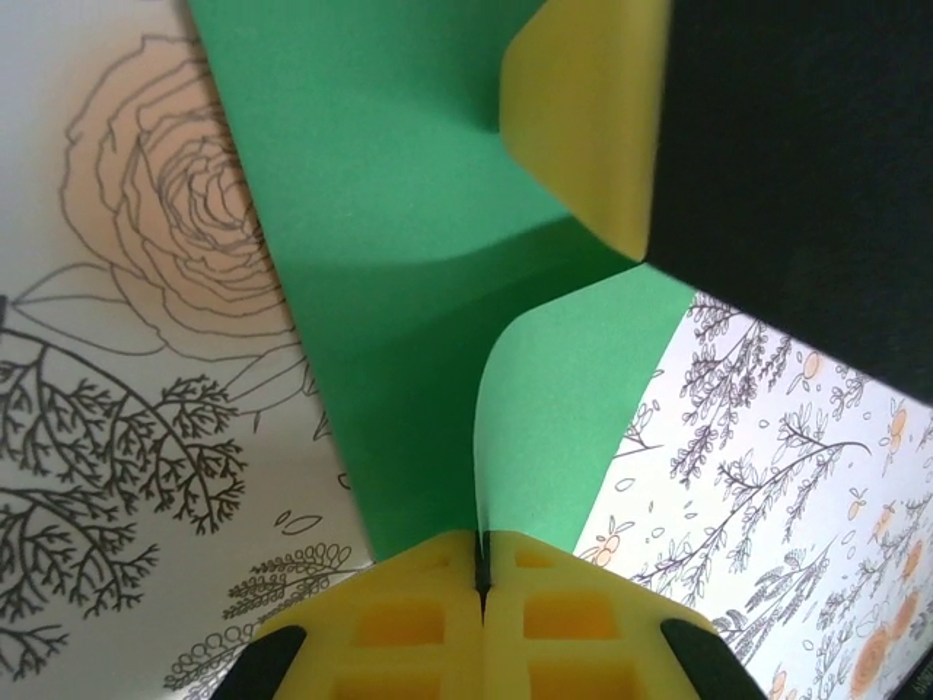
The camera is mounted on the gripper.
In the wrist camera image, the vertical offset of the green sheet at pixel 416,241 from the gripper's pointing line is 1.9 in up.
The camera is separated from the floral-printed table cover at pixel 177,499 by 3.1 in.
To line the gripper up with the floral-printed table cover at pixel 177,499, it needs to move 1.7 in to the left.
In the gripper's camera frame, the direction toward the floral-printed table cover at pixel 177,499 is up.
Only counting the approach direction, the green sheet at pixel 416,241 is forward of the fingertip plane by 0.7 in.
